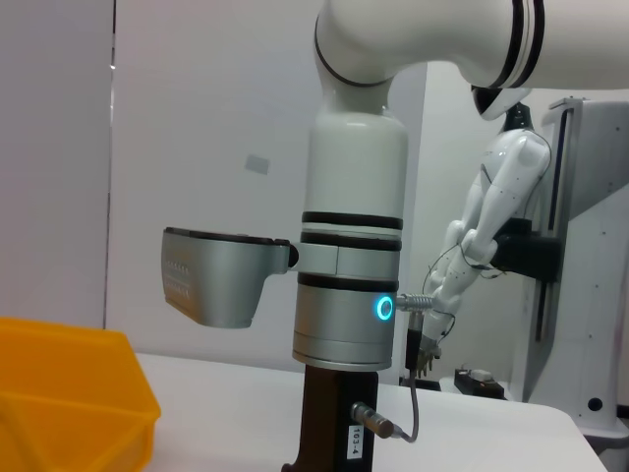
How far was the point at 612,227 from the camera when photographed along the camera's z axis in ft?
5.878

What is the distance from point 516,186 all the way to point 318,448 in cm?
150.4

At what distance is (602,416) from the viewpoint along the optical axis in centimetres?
186.3

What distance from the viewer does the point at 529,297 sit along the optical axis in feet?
6.371

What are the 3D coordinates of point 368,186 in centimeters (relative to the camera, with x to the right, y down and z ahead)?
(3.6, -3.2, 36.2)

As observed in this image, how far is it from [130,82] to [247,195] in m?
0.207

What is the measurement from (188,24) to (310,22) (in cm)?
15.3

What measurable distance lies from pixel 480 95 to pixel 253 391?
149.3 centimetres

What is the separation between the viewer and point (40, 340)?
1.566 ft

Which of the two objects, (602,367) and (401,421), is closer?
(401,421)

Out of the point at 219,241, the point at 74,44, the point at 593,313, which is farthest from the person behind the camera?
the point at 593,313

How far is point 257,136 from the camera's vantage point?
750 millimetres

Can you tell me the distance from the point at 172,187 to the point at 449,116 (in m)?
1.699

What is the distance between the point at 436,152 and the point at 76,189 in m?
1.741

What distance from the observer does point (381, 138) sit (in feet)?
1.197

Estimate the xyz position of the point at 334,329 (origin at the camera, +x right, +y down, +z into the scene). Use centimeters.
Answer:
(1.6, 5.4, 35.8)

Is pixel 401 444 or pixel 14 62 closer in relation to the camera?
pixel 401 444

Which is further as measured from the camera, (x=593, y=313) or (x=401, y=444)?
(x=593, y=313)

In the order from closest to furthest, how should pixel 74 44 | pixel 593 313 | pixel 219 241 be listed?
1. pixel 219 241
2. pixel 74 44
3. pixel 593 313

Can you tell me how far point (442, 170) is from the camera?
230.0 centimetres

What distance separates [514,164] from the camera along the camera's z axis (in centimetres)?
173.2

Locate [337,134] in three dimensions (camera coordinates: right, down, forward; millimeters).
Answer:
(18, -64, 366)

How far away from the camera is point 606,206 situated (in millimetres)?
1787
